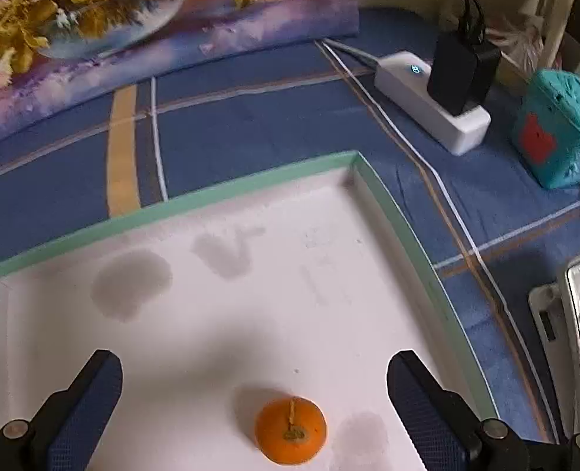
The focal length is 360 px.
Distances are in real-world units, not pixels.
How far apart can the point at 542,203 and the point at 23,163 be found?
0.488 metres

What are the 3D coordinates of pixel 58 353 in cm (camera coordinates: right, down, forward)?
(-15.2, 7.7, 19.4)

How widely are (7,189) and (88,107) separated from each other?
0.126 metres

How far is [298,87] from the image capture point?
1.080 feet

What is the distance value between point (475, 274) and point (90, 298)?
0.261 m

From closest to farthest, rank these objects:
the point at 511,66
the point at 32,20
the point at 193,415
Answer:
the point at 193,415 < the point at 32,20 < the point at 511,66

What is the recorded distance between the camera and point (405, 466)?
0.531ft

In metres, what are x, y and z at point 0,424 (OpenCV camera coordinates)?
(-0.186, 0.122, 0.155)

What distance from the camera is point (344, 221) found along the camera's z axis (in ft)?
0.805

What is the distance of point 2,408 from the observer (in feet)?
0.539

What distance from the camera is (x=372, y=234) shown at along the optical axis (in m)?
0.239

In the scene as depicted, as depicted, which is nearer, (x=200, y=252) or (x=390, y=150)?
(x=200, y=252)

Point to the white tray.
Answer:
(230, 323)

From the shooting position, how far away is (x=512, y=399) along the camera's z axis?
17.7 cm

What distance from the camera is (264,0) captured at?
13.10 inches

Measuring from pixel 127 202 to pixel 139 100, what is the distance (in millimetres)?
139

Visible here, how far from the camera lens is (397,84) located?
0.992 feet

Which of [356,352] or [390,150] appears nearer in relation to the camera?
[356,352]
